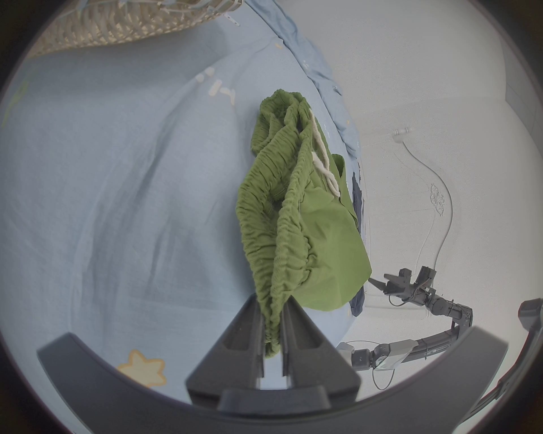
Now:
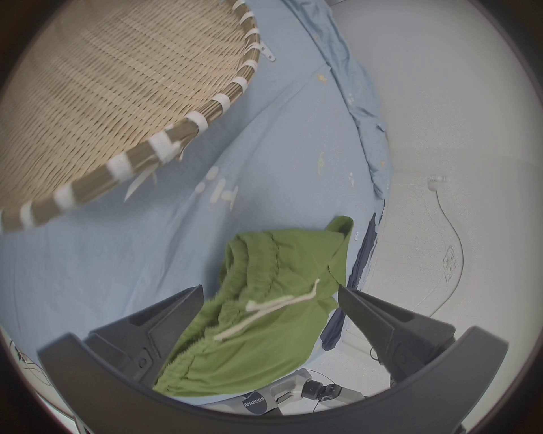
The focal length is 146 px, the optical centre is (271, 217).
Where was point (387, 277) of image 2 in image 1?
[385, 230]
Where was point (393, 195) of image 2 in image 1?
[364, 157]
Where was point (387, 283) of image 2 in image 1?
[387, 235]
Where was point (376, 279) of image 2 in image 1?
[374, 236]
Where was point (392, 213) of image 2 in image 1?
[369, 172]
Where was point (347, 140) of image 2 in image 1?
[312, 96]
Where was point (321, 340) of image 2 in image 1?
[350, 305]
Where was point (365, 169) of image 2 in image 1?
[334, 127]
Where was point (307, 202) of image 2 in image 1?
hidden
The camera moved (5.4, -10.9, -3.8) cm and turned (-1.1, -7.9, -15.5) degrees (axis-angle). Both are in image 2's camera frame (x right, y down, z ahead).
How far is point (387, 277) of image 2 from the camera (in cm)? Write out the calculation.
In image 1: (385, 230)
Lens distortion: too large to triangulate
Estimated depth ≈ 75.4 cm
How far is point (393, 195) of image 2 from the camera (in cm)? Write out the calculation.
In image 1: (364, 157)
Lens distortion: too large to triangulate
Estimated depth ≈ 98.7 cm
